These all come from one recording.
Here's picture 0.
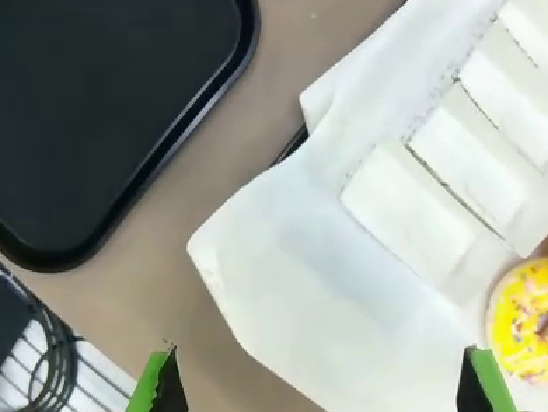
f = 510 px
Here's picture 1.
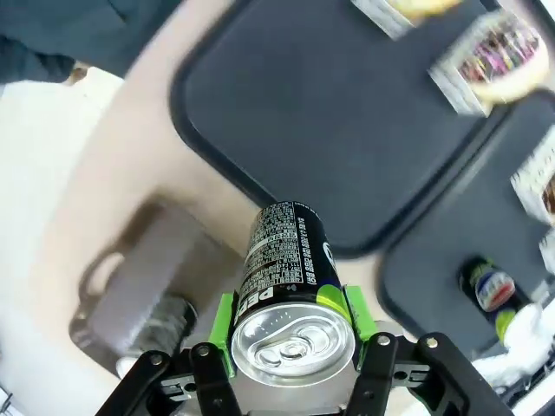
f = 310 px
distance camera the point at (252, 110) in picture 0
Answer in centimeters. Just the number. 34.9
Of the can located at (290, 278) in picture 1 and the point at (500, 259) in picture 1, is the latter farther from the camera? Yes.
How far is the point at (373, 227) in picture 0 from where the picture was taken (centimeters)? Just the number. 31.8
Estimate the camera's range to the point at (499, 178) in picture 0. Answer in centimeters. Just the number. 30.2
